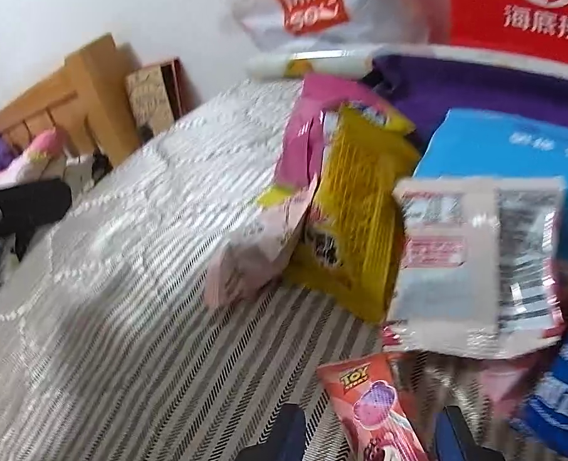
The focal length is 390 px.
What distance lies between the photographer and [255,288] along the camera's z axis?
0.630 ft

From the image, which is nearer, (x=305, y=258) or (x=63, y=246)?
(x=305, y=258)

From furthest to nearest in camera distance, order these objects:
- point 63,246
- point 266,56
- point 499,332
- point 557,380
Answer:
point 266,56
point 63,246
point 499,332
point 557,380

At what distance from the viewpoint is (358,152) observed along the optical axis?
6.09 inches

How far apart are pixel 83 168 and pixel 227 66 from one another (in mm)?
579

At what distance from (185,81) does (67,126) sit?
1.580ft

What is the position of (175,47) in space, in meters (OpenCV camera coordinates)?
(-0.255, -0.413, 0.771)

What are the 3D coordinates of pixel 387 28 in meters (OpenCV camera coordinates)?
(0.110, -0.259, 0.426)

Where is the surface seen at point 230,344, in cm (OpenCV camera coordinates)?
(-2.6, 5.2, 17.4)

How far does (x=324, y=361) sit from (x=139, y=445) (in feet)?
0.305

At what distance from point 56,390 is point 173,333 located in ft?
0.280

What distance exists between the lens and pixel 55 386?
186 mm

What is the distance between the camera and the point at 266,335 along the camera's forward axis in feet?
0.565

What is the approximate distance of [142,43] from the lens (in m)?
0.804

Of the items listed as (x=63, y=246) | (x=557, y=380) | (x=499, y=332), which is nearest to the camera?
(x=557, y=380)

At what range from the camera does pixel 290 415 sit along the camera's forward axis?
99 mm

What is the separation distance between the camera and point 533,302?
10.4 centimetres

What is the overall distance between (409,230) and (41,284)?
28.9 centimetres

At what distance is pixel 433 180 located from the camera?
14.5cm

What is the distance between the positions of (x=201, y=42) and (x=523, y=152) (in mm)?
745

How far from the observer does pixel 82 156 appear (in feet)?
3.547

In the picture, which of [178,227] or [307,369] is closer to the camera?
[307,369]

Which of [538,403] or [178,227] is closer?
[538,403]
